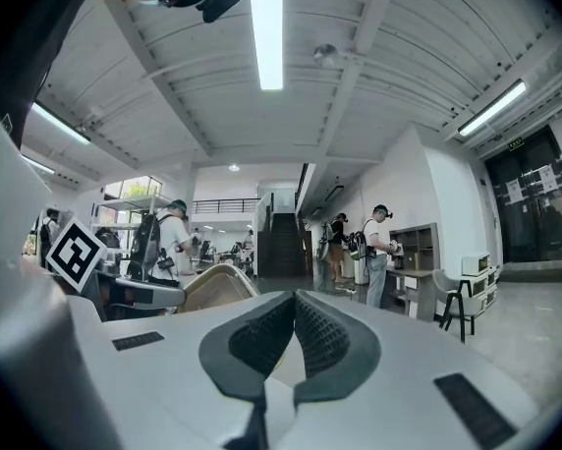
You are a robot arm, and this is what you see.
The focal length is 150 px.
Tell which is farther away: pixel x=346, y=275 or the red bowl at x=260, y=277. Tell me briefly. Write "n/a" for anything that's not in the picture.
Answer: n/a
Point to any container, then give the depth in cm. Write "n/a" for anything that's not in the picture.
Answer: x=209, y=289, 22 centimeters
